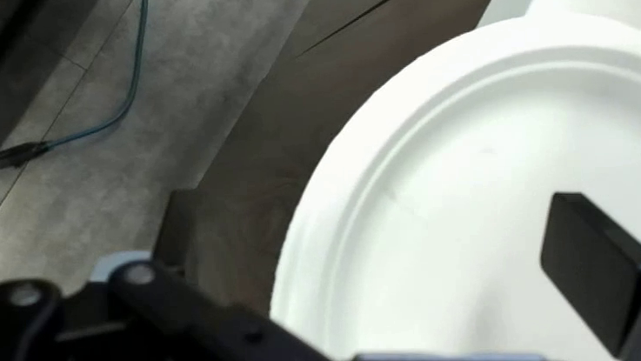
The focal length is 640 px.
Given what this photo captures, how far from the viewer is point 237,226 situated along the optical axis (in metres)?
0.573

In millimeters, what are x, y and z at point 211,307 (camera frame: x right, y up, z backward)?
(-17, -20, -100)

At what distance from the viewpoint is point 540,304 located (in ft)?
0.792

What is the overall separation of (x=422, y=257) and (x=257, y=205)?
13.16 inches

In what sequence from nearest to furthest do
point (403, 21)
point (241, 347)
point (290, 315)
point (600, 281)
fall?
point (241, 347), point (600, 281), point (290, 315), point (403, 21)

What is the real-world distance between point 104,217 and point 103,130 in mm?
137

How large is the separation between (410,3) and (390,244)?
0.281m

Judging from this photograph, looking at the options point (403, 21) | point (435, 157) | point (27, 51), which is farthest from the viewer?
point (27, 51)

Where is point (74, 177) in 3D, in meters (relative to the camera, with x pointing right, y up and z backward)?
(-0.387, 0.005, -0.971)

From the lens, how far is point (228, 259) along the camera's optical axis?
1.747 feet

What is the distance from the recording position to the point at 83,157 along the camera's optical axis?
0.975 metres

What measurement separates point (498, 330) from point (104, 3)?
906 millimetres

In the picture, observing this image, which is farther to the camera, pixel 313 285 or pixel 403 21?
pixel 403 21

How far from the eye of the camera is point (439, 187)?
0.228 metres

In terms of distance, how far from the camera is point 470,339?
23.1cm

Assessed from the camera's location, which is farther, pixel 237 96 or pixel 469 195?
pixel 237 96

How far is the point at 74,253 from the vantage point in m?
0.972

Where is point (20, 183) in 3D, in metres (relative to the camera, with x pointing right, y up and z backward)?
(-0.465, -0.006, -0.948)

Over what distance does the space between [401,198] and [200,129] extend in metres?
0.837

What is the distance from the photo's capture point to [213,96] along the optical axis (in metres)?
1.028

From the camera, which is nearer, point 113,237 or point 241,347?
point 241,347

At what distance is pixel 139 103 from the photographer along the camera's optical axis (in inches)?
39.24

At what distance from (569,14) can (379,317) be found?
0.401ft
